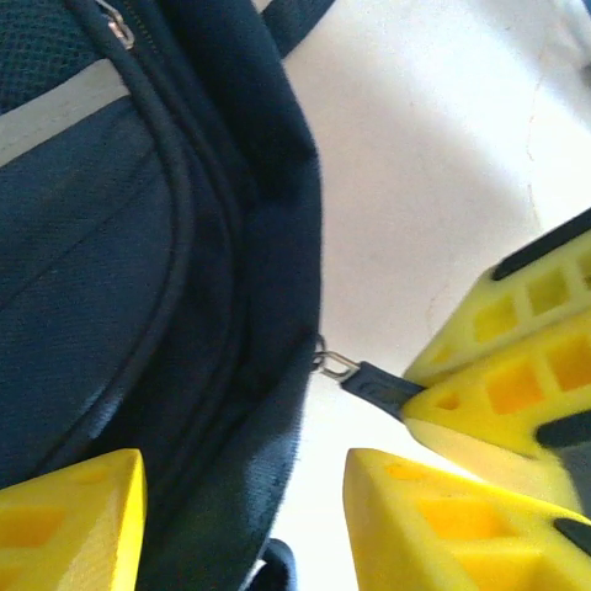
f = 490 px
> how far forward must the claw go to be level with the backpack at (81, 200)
51 mm from the fingertips.
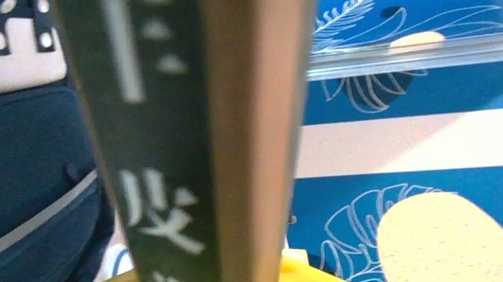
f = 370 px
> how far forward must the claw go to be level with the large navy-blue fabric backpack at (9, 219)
160 mm from the fingertips.
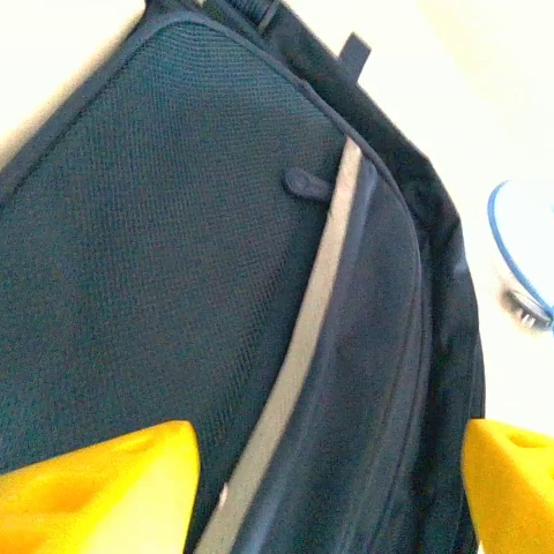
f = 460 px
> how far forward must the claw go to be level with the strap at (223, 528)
22 mm from the fingertips.
